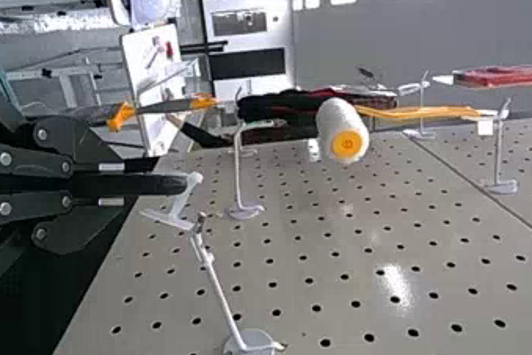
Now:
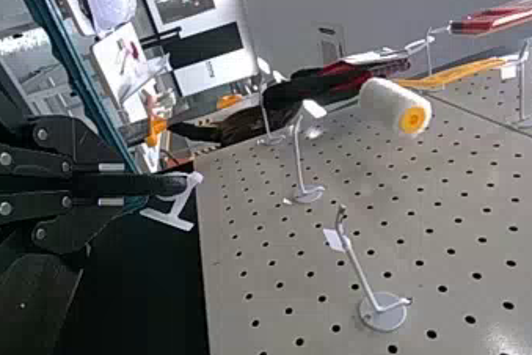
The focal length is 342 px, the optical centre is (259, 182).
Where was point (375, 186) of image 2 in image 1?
[315, 217]
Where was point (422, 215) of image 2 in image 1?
[346, 259]
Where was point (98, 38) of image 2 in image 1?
[132, 30]
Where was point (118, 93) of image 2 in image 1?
[138, 85]
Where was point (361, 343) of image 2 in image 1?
out of view
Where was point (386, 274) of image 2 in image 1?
[276, 311]
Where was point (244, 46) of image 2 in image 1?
[286, 72]
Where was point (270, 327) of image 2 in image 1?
[128, 338]
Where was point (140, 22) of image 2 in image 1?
[192, 30]
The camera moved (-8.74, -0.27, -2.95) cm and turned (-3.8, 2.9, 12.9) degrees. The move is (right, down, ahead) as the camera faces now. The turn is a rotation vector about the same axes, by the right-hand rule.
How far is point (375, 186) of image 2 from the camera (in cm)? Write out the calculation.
Same point in image 1: (315, 217)
Lens distortion: small
With the camera's turn undone = (315, 217) rotated by (3.8, -2.9, -12.9) degrees = (301, 183)
Disparity in x = 301 - 375 = -74 px
Pixels from centre = 301 - 259 = 42 px
Depth = (focal length · move right - pixels from centre · move ahead) / disparity = (342 · (-8.74) - 42 · (-2.95)) / (-74) = (-2989.08 - (-123.9)) / (-74) = -2865.18 / (-74) = 38.7 cm
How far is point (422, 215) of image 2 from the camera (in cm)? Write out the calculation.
Same point in image 1: (346, 259)
Lens distortion: small
With the camera's turn undone = (346, 259) rotated by (3.8, -2.9, -12.9) degrees = (339, 216)
Disparity in x = 339 - 422 = -83 px
Pixels from centre = 339 - 259 = 80 px
Depth = (focal length · move right - pixels from centre · move ahead) / disparity = (342 · (-8.74) - 80 · (-2.95)) / (-83) = (-2989.08 - (-236)) / (-83) = -2753.08 / (-83) = 33.2 cm
